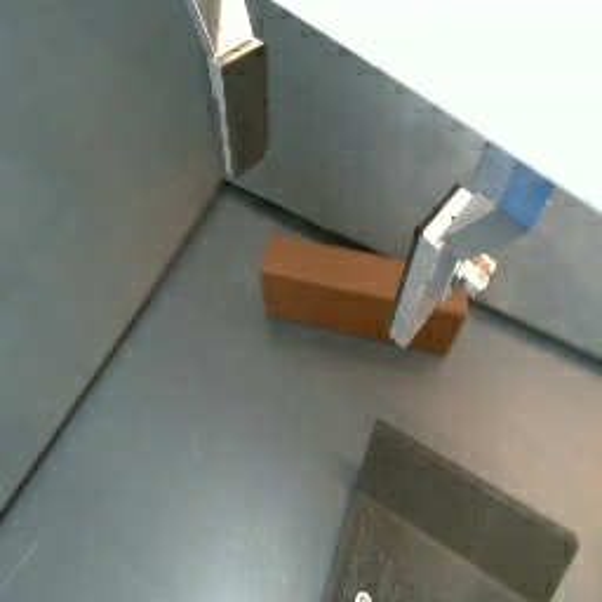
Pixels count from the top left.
Now find how far the surface at column 217, row 318 is from the surface at column 565, row 511. [cm]
Close to 27.2 centimeters.
how about the surface at column 393, row 285, is it farther than 13 centimeters from the camera
Yes.
Tell me if the surface at column 565, row 511 is nearer to the camera than 10 centimeters.
No.
Camera distance of the surface at column 217, row 318 in cm?
It's roughly 31.2 centimeters from the lens.
